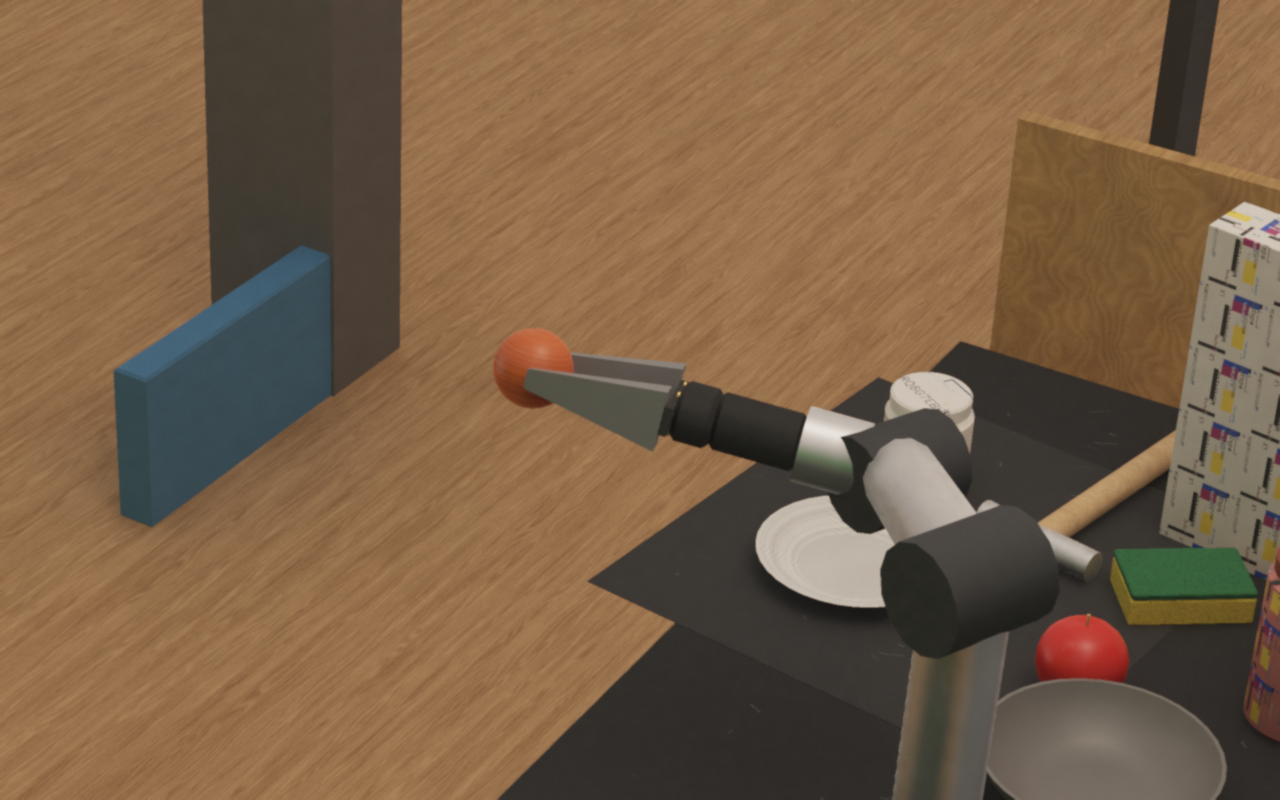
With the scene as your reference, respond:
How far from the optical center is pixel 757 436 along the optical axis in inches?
82.27

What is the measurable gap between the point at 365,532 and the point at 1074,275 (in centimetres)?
143.0

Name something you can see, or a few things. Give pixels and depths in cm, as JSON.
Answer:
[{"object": "ball", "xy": [526, 357], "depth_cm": 209.7}]

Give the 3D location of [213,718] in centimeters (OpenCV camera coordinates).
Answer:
(-51.4, 38.4, 362.5)

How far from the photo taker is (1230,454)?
2.438m

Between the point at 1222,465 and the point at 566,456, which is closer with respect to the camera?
the point at 1222,465

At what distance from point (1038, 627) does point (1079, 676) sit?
5.09 inches

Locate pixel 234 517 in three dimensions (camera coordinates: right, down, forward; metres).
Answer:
(-0.540, 0.156, 4.003)

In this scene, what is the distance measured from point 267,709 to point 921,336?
1.317 m

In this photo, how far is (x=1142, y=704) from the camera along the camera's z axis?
2252mm

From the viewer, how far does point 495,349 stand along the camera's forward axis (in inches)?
173.97

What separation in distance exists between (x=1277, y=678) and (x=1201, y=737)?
80mm

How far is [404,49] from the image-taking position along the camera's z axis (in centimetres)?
531.1

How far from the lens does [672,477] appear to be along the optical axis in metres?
4.140

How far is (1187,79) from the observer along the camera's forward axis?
11.590 ft

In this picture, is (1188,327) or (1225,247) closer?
(1225,247)

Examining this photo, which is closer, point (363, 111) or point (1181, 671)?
point (1181, 671)

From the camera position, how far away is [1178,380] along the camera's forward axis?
281.2 centimetres
